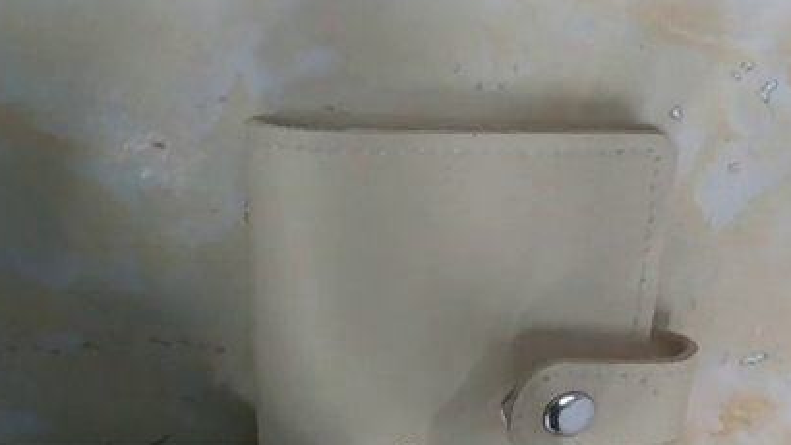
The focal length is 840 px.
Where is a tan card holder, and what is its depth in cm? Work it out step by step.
Position in the image: (451, 293)
Endpoints: (258, 369), (695, 369)
Apparent size = 695 − 258 = 437 px
True size ≈ 8.3 cm
Distance from the camera = focal length × true size ÷ apparent size = 840 × 8.3 ÷ 437 = 16.0 cm
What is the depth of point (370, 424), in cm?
15.6
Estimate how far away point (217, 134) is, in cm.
14.4
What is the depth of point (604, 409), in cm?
16.1
